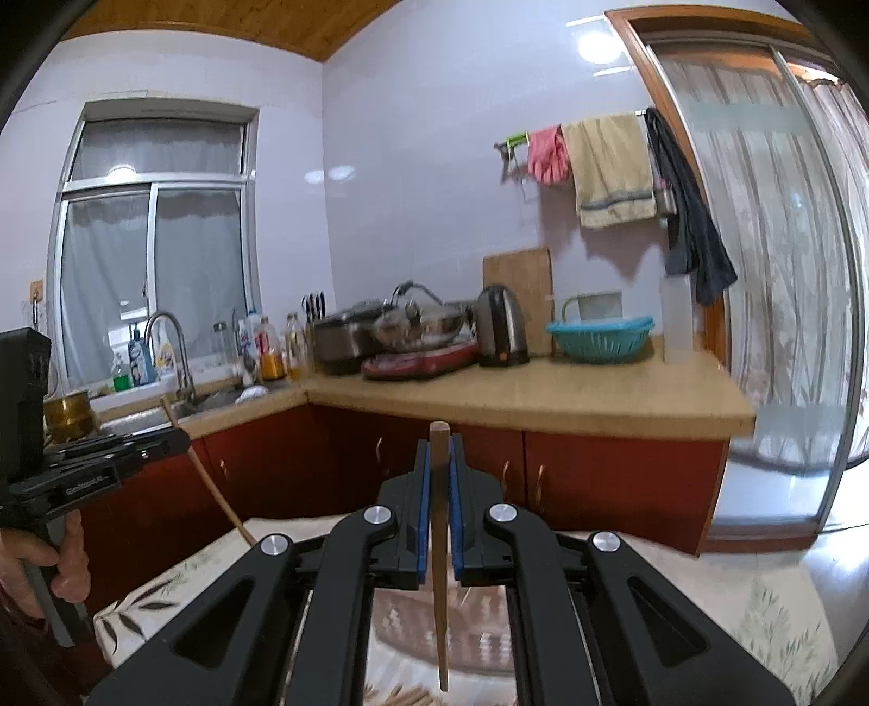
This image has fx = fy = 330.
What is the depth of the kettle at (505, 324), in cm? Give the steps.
Actual span: about 13.2 cm
Edges: (476, 328), (523, 323)
Span in the image = sqrt((523 - 476)^2 + (328 - 323)^2) = 47 px
Depth = focal length * actual span / span in the image = 330 * 13.2 / 47 = 92.7 cm
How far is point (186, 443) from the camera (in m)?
0.179
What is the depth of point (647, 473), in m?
0.449
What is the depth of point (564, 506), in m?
0.557
